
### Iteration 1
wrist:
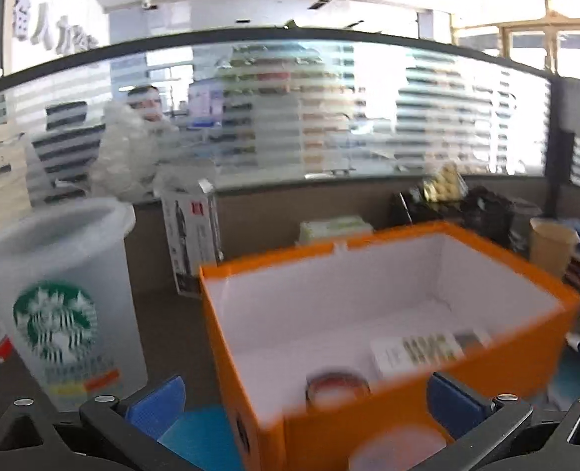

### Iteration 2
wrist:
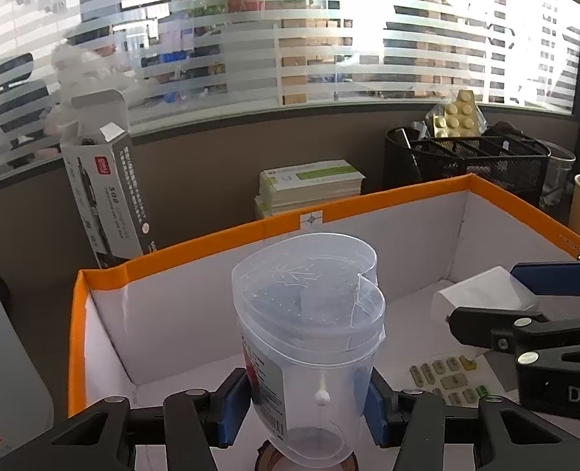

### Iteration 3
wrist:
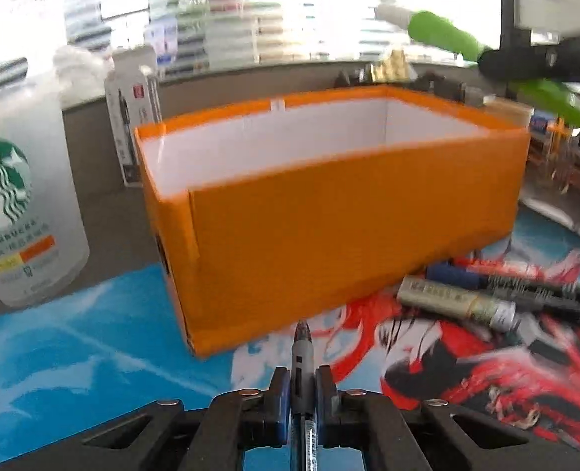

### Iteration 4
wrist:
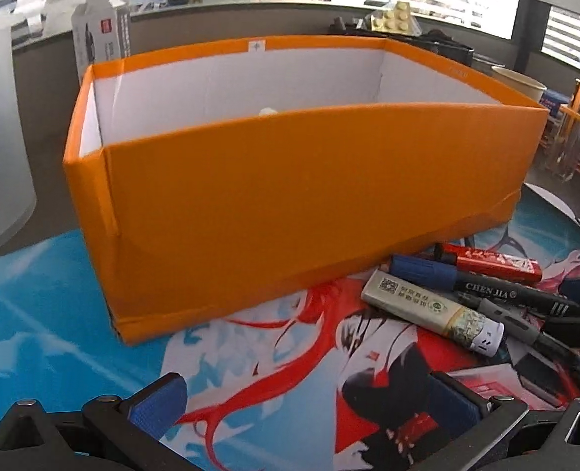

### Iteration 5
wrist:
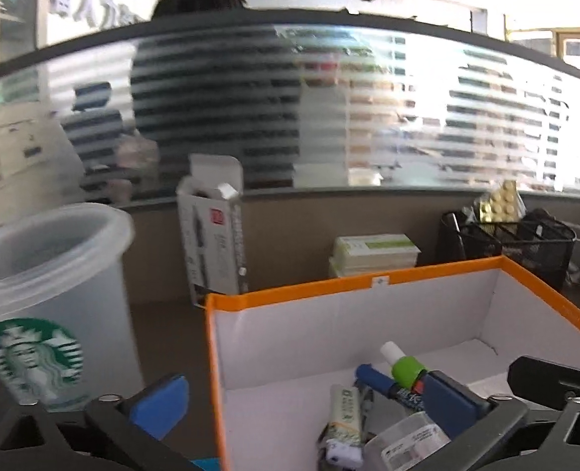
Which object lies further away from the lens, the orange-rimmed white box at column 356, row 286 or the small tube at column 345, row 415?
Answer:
orange-rimmed white box
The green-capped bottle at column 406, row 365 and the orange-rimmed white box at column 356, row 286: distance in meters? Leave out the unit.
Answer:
0.08
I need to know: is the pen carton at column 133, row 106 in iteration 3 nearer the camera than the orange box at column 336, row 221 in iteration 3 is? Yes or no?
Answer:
No
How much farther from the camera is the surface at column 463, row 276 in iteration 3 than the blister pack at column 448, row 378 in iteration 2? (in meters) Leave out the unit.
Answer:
0.03
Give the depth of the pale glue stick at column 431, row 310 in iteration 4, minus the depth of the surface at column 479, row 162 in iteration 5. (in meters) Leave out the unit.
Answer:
-0.28
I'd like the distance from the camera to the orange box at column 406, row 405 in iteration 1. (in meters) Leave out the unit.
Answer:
0.19
